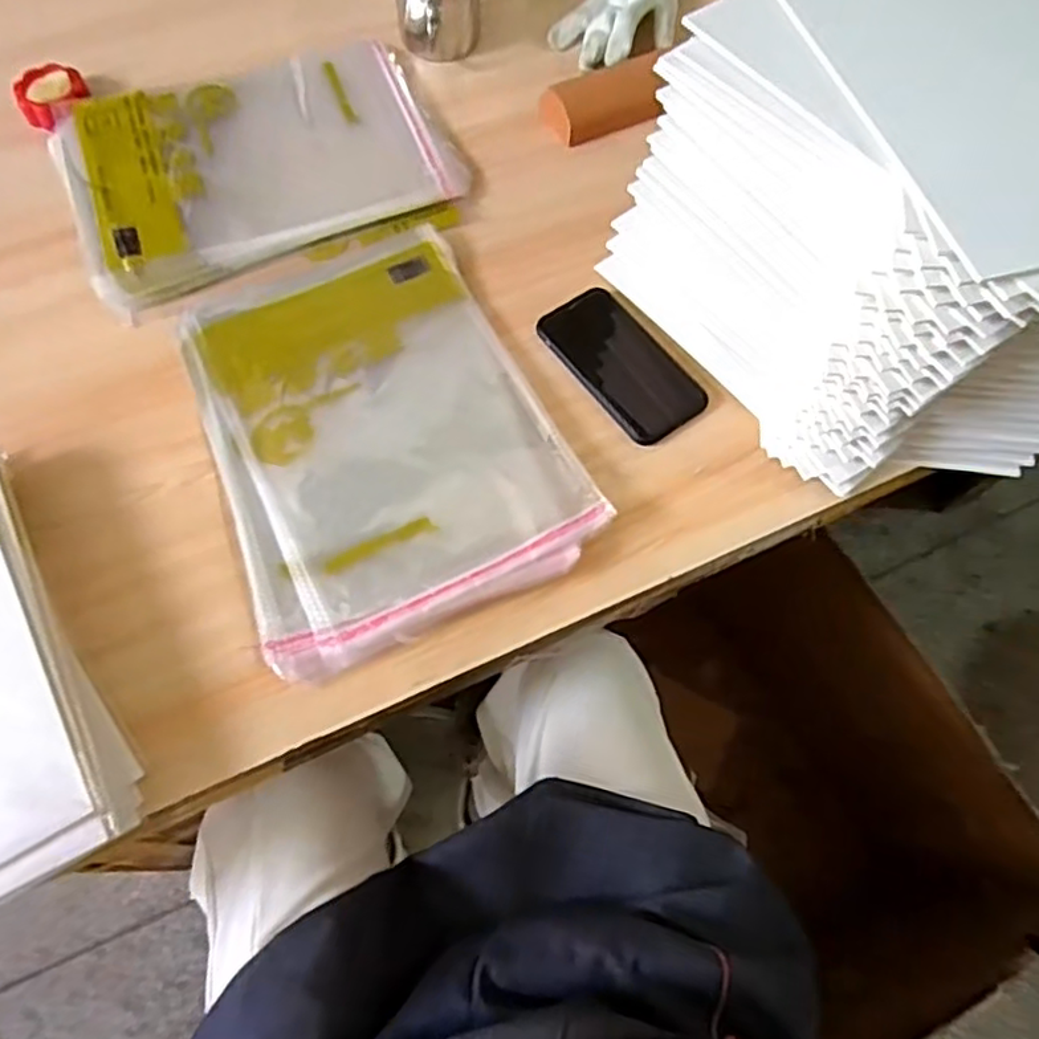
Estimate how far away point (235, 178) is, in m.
0.699
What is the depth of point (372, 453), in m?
0.600
